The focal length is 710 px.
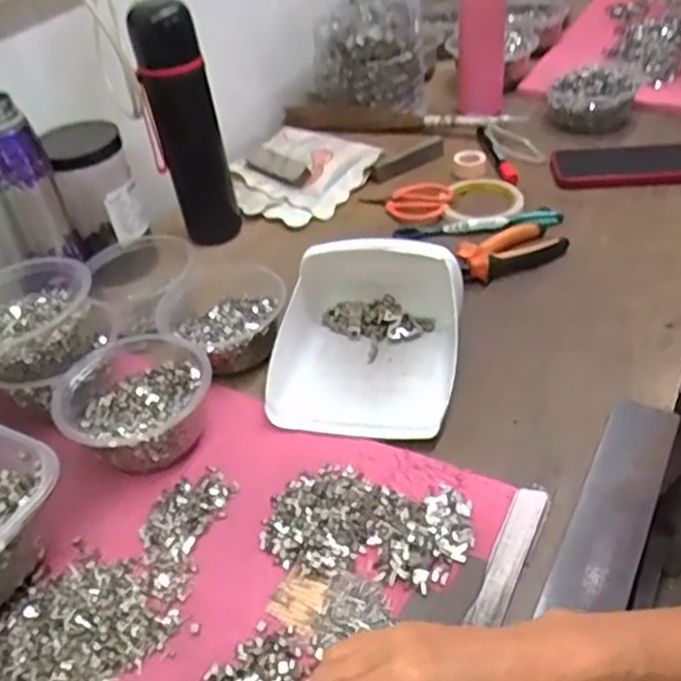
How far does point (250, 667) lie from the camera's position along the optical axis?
42.5 centimetres

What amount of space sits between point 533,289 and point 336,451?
0.903 feet

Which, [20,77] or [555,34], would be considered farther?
[555,34]

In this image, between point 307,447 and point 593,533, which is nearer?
point 593,533

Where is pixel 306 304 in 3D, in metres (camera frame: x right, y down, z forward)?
(-0.032, -0.035, 0.676)

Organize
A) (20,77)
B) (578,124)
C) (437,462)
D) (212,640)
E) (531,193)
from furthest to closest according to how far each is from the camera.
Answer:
(578,124) → (531,193) → (20,77) → (437,462) → (212,640)

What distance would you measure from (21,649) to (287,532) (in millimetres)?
174

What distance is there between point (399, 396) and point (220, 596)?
0.21m

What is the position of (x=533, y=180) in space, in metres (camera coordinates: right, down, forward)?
(0.233, -0.193, 0.850)

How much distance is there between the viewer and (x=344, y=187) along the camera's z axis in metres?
0.86

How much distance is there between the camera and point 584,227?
755 millimetres

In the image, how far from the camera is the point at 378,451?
0.55m

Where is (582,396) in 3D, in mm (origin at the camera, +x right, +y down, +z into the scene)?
(203, 47, 586)

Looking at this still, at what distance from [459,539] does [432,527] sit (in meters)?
0.02

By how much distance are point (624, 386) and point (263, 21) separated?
2.436ft

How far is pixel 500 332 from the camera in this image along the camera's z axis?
0.64 meters

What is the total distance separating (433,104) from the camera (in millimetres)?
1032

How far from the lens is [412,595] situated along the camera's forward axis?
452 millimetres

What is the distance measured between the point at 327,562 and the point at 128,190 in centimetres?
45.7

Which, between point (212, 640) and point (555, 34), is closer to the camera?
point (212, 640)

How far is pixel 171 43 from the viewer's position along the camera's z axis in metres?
0.70

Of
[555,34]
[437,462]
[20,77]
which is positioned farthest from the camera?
[555,34]

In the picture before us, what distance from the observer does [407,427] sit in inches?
21.76
